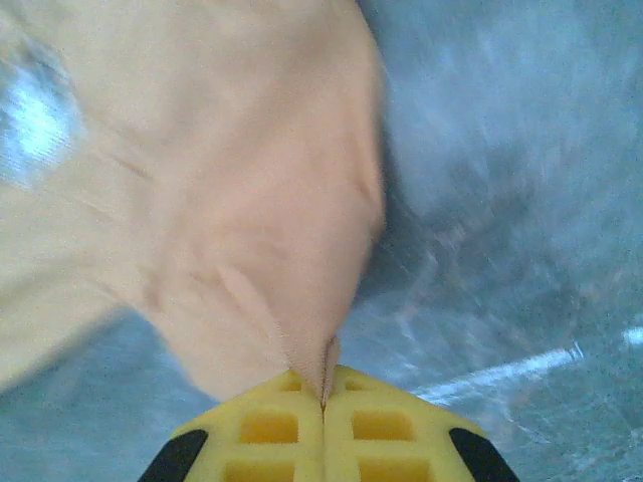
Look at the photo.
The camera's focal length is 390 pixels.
Depth estimate for point (223,230), please. (in centimeters) Digits only.

20.2

ok so point (250,314) and point (497,355), which one is further away from the camera in this shot

point (250,314)

Point (264,438) nearer to the lens than point (72,101)? Reply YES or NO.

YES.

How far is point (72,101) to point (540,40) in centimeters? Digits only.

23.9

What distance separates point (497,355) from point (250,314) in centimeters? Digits only.

11.7

Point (105,179): more than 40 centimetres from the lens or not? Reply YES or NO.

NO.

